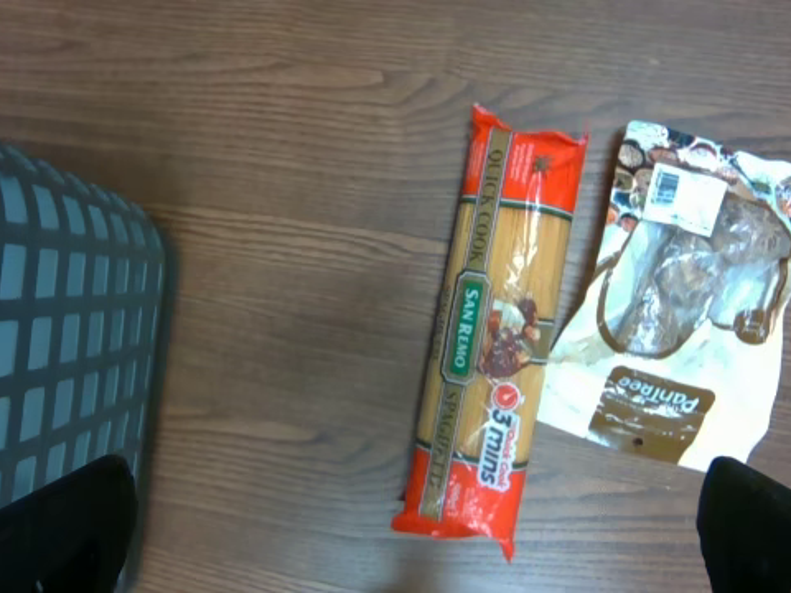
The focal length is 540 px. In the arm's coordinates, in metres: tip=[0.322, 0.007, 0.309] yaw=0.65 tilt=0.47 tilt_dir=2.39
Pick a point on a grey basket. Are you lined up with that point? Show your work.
Grey basket: pixel (23, 254)
Spot straight below the gripper: (442, 347)
Offset right in the image ≈ -0.190 m
Offset up in the image ≈ 0.053 m
Image right, in the arm's axes = (cos(yaw), sin(yaw)) = (cos(0.65), sin(0.65)) = (0.796, 0.605)
Image up, in the arm's axes = (-sin(yaw), cos(yaw)) = (-0.605, 0.796)
Move = offset right * image right + offset up * image up = -0.190 * (0.796, 0.605) + 0.053 * (-0.605, 0.796) = (-0.183, -0.073) m
Target = tip + move = (0.322, 0.007) + (-0.183, -0.073) = (0.139, -0.066) m
Length of the move = sqrt((-0.183)^2 + (-0.073)^2) = 0.197 m
Lined up (within 0.02 m)? 0.197 >= 0.02, so no
